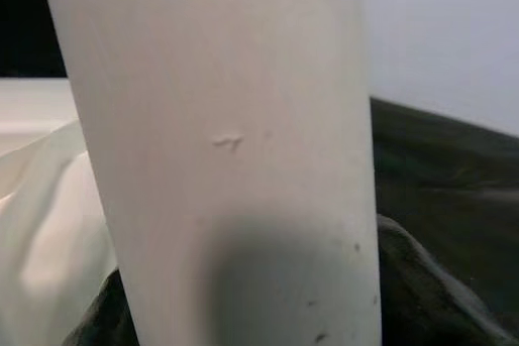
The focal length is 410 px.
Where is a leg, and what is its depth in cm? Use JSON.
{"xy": [223, 199], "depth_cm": 5.3}
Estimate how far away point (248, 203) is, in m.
0.05
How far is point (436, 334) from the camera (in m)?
0.06
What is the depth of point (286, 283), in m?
0.05
